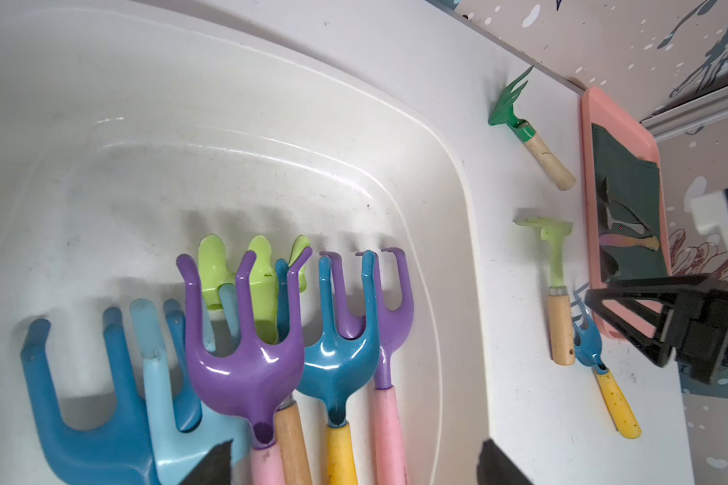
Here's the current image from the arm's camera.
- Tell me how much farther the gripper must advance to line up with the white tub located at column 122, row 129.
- Looks like 15.2 cm.
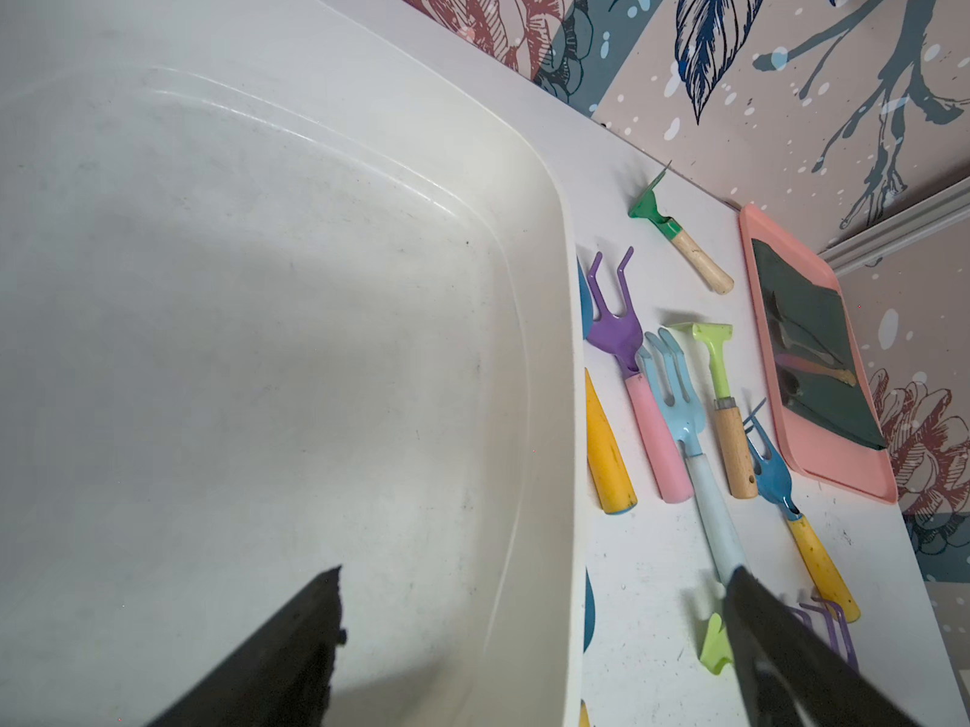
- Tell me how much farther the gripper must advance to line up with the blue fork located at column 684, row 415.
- Looks like 24.5 cm.
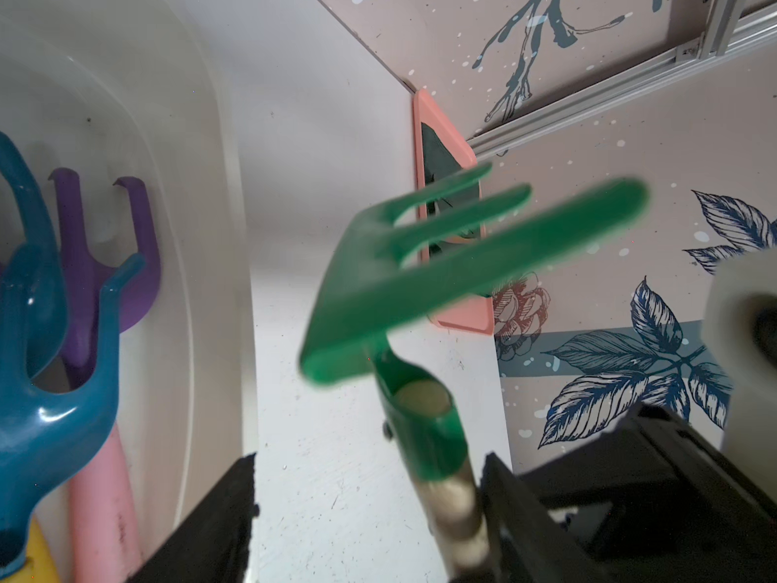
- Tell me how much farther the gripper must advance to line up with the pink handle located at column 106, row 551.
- Looks like 1.8 cm.
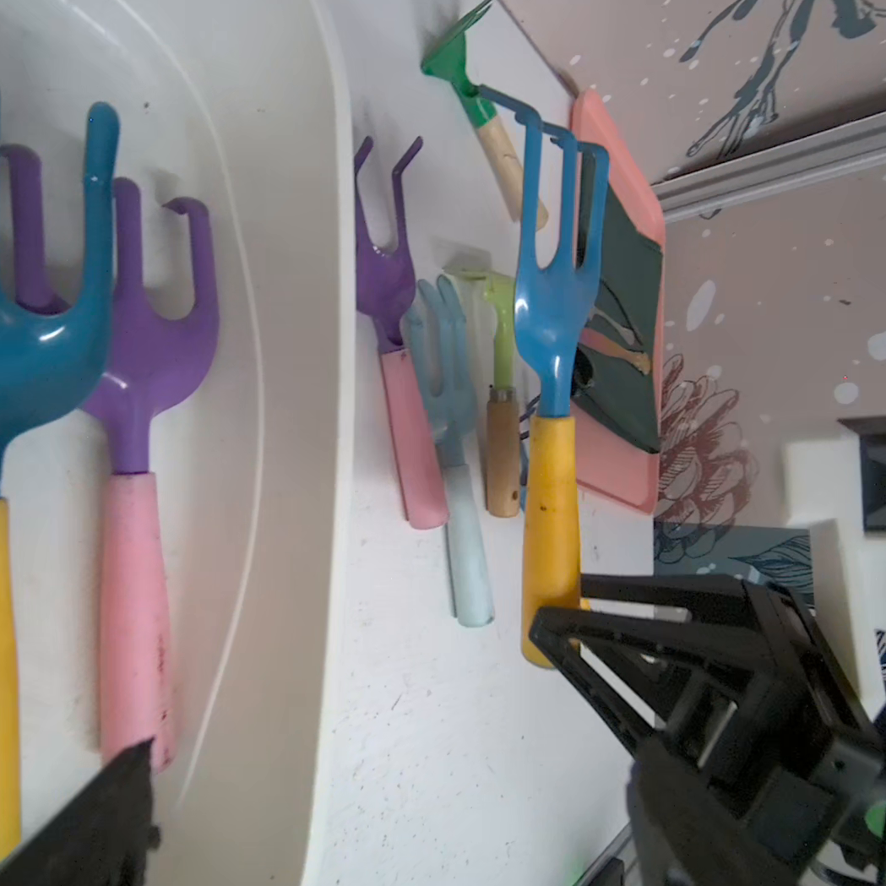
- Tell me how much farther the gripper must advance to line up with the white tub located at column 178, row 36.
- Looks like 20.4 cm.
